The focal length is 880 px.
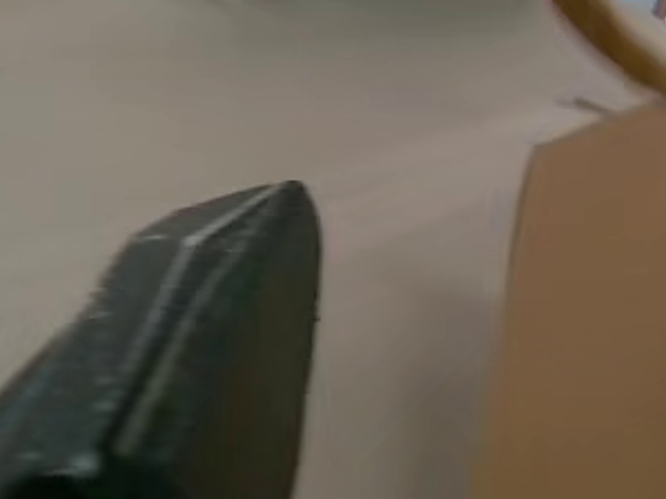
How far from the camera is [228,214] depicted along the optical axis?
86 mm

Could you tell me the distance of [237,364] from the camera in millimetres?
70

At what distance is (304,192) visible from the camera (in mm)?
96

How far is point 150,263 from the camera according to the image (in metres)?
0.08
